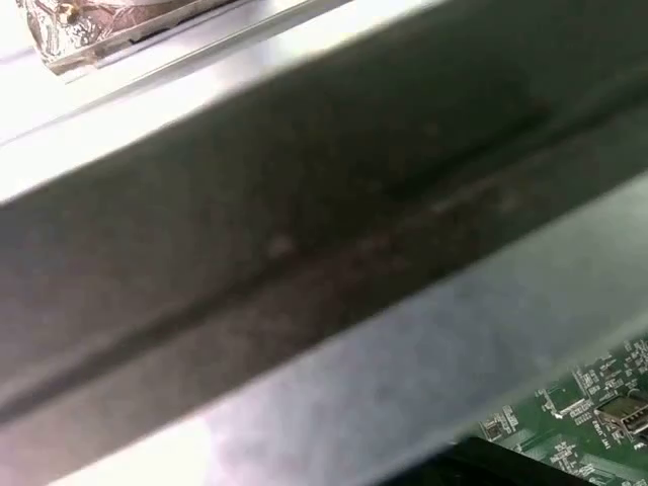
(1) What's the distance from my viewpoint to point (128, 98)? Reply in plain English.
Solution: Looks like 7.7 inches.
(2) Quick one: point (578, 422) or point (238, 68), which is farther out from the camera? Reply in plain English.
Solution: It's point (238, 68).
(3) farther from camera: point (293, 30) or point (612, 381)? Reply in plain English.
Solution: I think point (293, 30).
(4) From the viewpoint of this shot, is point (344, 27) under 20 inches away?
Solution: Yes
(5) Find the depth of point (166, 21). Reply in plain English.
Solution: 7.7 inches, roughly.
